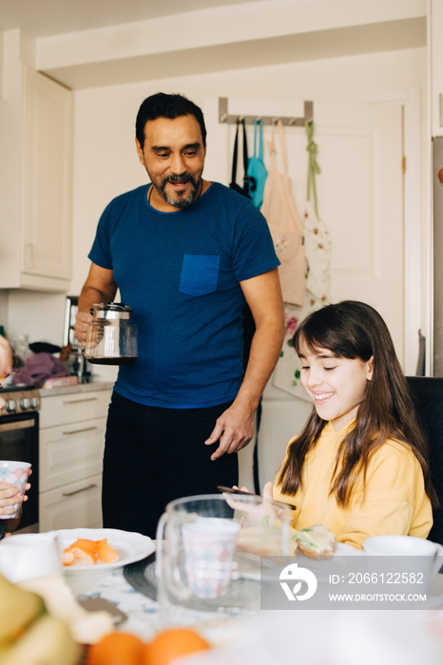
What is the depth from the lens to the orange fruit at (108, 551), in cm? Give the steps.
Opposite edges: (106, 538), (106, 563)
Physical size across the line of sight: about 3.2 cm
Size in pixels = 563 - 538 = 25 px
Focal length: about 610 px
Depth = focal length * physical size / size in pixels = 610 * 3.2 / 25 = 78.1 cm
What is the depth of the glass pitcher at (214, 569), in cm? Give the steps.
Opposite edges: (155, 554), (289, 554)
Physical size across the line of sight: about 12.0 cm
Size in pixels = 289 - 155 = 134 px
Depth = focal length * physical size / size in pixels = 610 * 12.0 / 134 = 54.6 cm
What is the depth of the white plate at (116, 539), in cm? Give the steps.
Opposite edges: (60, 551), (154, 544)
Physical size across the line of sight: about 13.4 cm
Size in pixels = sqrt((154 - 60)^2 + (551 - 544)^2) = 94 px
Depth = focal length * physical size / size in pixels = 610 * 13.4 / 94 = 87.0 cm
